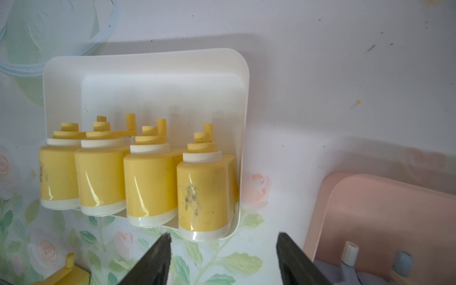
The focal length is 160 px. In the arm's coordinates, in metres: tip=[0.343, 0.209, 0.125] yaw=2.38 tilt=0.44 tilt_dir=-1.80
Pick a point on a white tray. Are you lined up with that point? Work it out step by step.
White tray: pixel (189, 87)
Going straight down, the gripper lands at: (245, 182)
Error right in the image ≈ -0.075 m
Error up in the image ≈ 0.114 m
Image right, in the arm's axes = (cos(yaw), sin(yaw)) = (cos(2.38), sin(2.38)) = (-0.724, 0.690)
Image up, in the arm's axes = (-sin(yaw), cos(yaw)) = (-0.690, -0.724)
Move = error right × image right + error up × image up = -0.075 × (-0.724, 0.690) + 0.114 × (-0.690, -0.724) = (-0.024, -0.134) m
Target = tip + move = (0.343, 0.209) + (-0.024, -0.134) = (0.319, 0.075) m
Distance to move = √((-0.024)² + (-0.134)²) = 0.136 m
Lined up (within 0.02 m)? 0.136 ≥ 0.02, so no
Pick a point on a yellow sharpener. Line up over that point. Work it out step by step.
Yellow sharpener: pixel (70, 275)
Going straight down, the gripper lands at: (245, 182)
Error right in the image ≈ -0.283 m
Error up in the image ≈ -0.163 m
Image right, in the arm's axes = (cos(yaw), sin(yaw)) = (cos(2.38), sin(2.38)) = (-0.724, 0.690)
Image up, in the arm's axes = (-sin(yaw), cos(yaw)) = (-0.690, -0.724)
Move = error right × image right + error up × image up = -0.283 × (-0.724, 0.690) + (-0.163) × (-0.690, -0.724) = (0.317, -0.077) m
Target = tip + move = (0.343, 0.209) + (0.317, -0.077) = (0.660, 0.132) m
Distance to move = √(0.317² + (-0.077)²) = 0.326 m
Lined up before the move (within 0.02 m)? 0.326 ≥ 0.02, so no
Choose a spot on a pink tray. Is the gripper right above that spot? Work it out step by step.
Pink tray: pixel (391, 216)
Going straight down, the gripper lands at: (245, 182)
Error right in the image ≈ 0.158 m
Error up in the image ≈ -0.022 m
Image right, in the arm's axes = (cos(yaw), sin(yaw)) = (cos(2.38), sin(2.38)) = (-0.724, 0.690)
Image up, in the arm's axes = (-sin(yaw), cos(yaw)) = (-0.690, -0.724)
Move = error right × image right + error up × image up = 0.158 × (-0.724, 0.690) + (-0.022) × (-0.690, -0.724) = (-0.099, 0.125) m
Target = tip + move = (0.343, 0.209) + (-0.099, 0.125) = (0.244, 0.334) m
Distance to move = √((-0.099)² + 0.125²) = 0.159 m
Lined up (within 0.02 m)? 0.159 ≥ 0.02, so no
